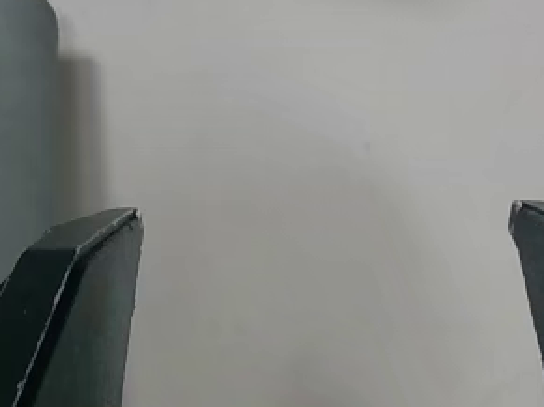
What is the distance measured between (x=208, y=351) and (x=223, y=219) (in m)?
0.043

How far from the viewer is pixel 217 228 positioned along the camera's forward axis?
8.26 inches

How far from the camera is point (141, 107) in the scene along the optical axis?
0.771ft

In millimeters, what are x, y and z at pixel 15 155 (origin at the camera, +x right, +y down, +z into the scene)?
(-63, -12, 178)

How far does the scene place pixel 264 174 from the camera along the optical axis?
226 mm

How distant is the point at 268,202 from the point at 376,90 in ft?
0.234

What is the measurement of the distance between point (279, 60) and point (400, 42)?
0.054 metres

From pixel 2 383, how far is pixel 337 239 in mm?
157

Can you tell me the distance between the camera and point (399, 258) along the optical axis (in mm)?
215

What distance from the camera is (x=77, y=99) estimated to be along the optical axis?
233 millimetres

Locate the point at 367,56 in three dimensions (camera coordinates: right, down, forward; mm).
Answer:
(36, -56, 277)

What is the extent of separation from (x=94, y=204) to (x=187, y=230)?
2.8cm

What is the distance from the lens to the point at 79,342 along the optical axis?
74mm

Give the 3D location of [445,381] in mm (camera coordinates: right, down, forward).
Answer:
(43, 45, 190)

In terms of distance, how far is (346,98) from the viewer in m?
0.259

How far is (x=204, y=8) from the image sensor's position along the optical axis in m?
0.278

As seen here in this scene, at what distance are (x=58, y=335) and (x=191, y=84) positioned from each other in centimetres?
18.6

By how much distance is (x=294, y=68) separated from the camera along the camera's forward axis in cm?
26.5
